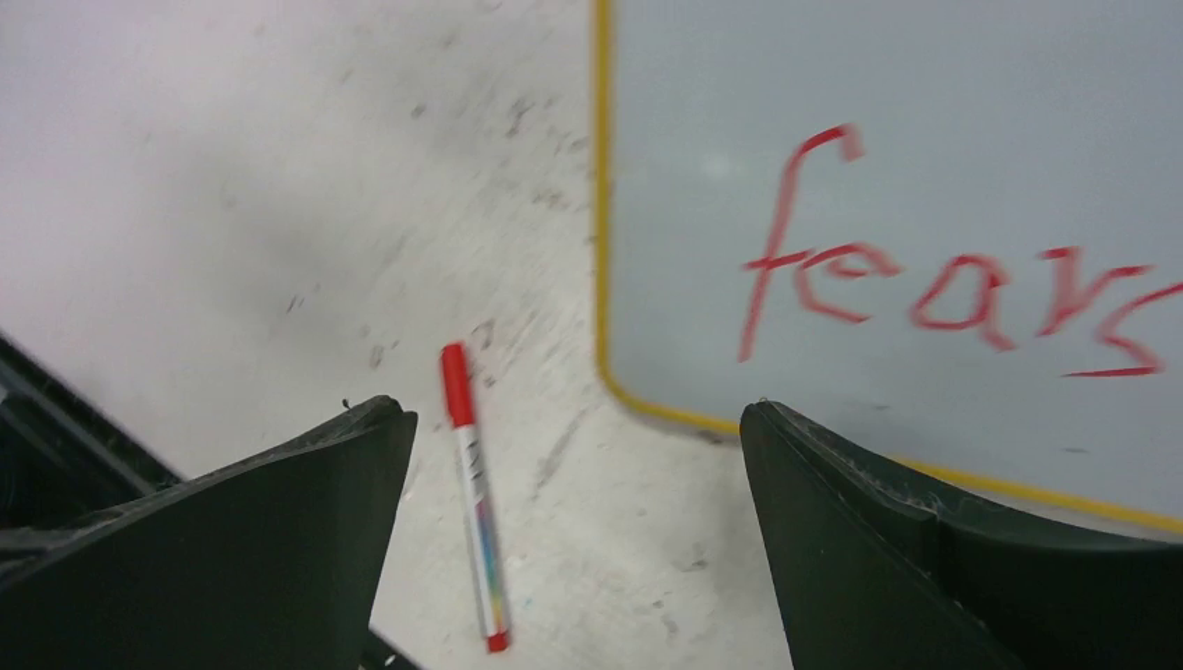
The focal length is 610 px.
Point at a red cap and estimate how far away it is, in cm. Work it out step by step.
Position in the image: (454, 366)
Opposite edges: (450, 344), (462, 426)
Size in pixels = √((462 − 450)² + (426 − 344)²) = 83 px
Physical size ≈ 4.1 cm
Depth = focal length × physical size / size in pixels = 610 × 4.1 / 83 = 30.1 cm
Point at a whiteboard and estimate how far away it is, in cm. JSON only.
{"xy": [893, 168], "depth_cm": 17.2}
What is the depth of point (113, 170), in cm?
38.2
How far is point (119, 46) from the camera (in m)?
0.410
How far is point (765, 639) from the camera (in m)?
0.252
